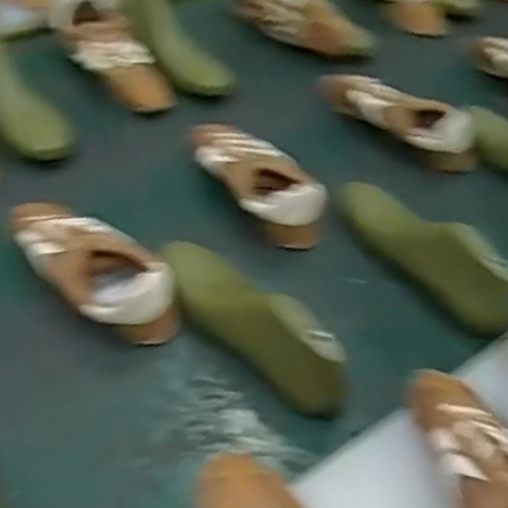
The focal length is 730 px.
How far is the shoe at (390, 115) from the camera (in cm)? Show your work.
Opposite edges: (320, 90), (474, 147)
Actual span across the line of sight ≈ 23.4 cm
Span in the image = sqrt((474 - 320)^2 + (147 - 90)^2) = 164 px
Depth = focal length * actual span / span in the image = 730 * 23.4 / 164 = 104.2 cm
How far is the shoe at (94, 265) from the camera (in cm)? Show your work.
Opposite edges: (9, 219), (178, 314)
Actual span across the line of sight ≈ 21.0 cm
Span in the image = sqrt((178 - 9)^2 + (314 - 219)^2) = 194 px
Depth = focal length * actual span / span in the image = 730 * 21.0 / 194 = 79.0 cm
